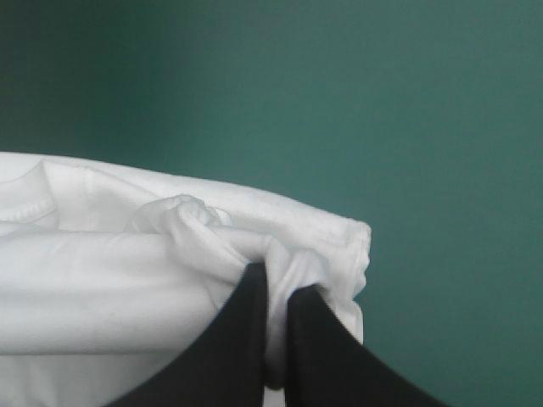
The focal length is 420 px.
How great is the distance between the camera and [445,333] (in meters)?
0.249

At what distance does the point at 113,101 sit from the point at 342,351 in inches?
9.92

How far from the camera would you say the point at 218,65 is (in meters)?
0.285

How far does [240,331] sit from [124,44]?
25.9 centimetres

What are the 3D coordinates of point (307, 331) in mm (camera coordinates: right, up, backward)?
(7, -29, -83)

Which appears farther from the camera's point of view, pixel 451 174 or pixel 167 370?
pixel 451 174

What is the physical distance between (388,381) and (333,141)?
0.216m

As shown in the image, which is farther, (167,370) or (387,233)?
(387,233)

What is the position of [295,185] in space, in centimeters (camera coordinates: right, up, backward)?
(1.6, -0.1, -26.8)

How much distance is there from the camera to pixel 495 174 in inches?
10.50

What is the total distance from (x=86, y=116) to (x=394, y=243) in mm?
215

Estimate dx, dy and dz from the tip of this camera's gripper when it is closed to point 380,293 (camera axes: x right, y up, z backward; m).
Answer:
(0.065, -0.034, -0.132)

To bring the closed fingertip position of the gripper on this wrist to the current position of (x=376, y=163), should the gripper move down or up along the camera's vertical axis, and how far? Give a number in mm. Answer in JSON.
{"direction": "up", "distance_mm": 45}

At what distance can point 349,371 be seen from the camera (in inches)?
2.72

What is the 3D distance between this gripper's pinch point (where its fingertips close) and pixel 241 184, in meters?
0.153

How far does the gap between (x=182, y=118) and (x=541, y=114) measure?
0.234 meters

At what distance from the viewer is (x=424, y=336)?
0.818 feet

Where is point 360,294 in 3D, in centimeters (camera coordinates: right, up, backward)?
(5.4, -6.7, -25.4)

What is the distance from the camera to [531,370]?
0.244 m

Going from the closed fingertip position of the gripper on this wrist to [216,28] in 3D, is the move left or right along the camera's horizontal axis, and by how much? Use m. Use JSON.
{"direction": "left", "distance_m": 0.038}

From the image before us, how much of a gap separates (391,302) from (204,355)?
0.202 meters

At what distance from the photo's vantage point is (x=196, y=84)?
283 millimetres

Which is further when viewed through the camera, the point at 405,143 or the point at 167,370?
the point at 405,143

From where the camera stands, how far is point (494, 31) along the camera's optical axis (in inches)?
11.24

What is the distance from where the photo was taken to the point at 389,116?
0.904ft
